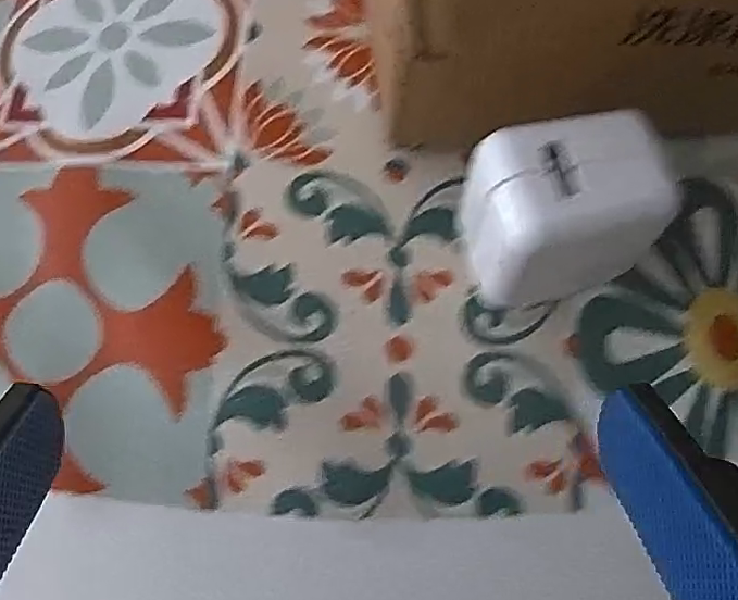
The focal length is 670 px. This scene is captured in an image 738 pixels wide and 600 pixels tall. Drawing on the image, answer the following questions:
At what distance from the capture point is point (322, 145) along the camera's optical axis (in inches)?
7.33

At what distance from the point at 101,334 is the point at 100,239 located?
0.027 meters

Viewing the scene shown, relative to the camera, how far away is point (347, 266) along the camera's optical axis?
0.576ft

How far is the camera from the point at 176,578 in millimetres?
150

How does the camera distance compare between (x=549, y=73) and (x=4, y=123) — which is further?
(x=4, y=123)

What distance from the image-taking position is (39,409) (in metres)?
0.101

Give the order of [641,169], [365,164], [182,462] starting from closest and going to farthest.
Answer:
[641,169]
[182,462]
[365,164]

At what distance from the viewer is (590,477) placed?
0.526 feet

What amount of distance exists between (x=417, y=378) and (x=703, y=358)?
0.264 feet

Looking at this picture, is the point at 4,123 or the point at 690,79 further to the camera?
the point at 4,123

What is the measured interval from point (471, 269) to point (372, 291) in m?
0.027

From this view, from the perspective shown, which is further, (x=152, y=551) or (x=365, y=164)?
(x=365, y=164)

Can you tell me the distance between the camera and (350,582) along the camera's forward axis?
15.2cm

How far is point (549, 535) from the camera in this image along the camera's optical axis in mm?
156

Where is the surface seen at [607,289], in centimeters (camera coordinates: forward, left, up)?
(17.5, -6.5, 0.1)

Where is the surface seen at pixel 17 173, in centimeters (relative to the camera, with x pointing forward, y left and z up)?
(18.1, 10.7, 3.6)

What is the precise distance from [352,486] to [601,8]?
12.3cm

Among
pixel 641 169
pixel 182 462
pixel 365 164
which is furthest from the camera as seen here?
pixel 365 164

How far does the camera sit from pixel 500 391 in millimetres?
167

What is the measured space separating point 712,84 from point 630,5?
1.99 inches

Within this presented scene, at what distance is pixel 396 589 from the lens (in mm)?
151

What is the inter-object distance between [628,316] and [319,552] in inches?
3.96

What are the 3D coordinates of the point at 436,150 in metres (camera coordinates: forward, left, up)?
(0.186, -0.019, 0.042)
